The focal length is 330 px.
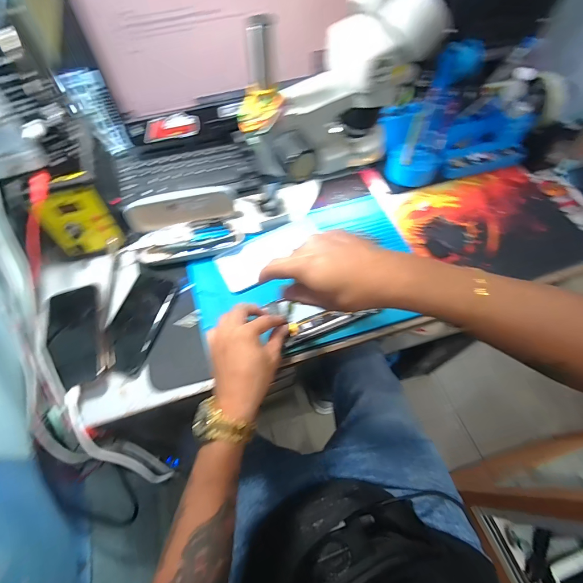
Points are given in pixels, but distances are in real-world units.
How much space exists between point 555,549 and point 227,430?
2.511ft

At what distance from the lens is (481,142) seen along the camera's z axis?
0.60 m

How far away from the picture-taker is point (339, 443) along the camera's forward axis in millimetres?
545

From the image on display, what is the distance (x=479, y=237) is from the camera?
53.1 cm

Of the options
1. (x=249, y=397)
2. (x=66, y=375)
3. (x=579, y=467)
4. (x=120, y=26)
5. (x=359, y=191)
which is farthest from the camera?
(x=579, y=467)

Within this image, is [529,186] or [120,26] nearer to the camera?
[120,26]

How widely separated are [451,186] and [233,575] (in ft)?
2.32

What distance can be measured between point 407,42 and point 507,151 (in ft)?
1.15

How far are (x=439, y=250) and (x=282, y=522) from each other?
0.45 meters

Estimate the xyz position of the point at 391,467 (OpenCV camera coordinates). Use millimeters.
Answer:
(150, 267, 490)

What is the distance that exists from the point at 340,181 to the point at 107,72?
376 mm

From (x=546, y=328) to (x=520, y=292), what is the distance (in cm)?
3.3

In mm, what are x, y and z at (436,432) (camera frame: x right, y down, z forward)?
(494, 489, 1124)

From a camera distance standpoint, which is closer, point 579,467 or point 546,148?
point 546,148

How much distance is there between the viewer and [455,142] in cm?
60.7

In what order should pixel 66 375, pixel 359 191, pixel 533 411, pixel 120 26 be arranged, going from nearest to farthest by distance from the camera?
pixel 120 26 → pixel 66 375 → pixel 359 191 → pixel 533 411

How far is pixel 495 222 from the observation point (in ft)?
1.82

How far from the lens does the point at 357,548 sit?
38.7 cm

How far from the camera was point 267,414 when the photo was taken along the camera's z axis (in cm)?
104.7

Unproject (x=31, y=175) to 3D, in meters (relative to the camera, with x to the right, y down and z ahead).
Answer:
(-0.313, -0.138, 0.379)

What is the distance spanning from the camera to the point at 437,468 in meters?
0.49

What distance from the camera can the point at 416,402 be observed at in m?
1.17

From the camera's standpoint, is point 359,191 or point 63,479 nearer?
point 63,479
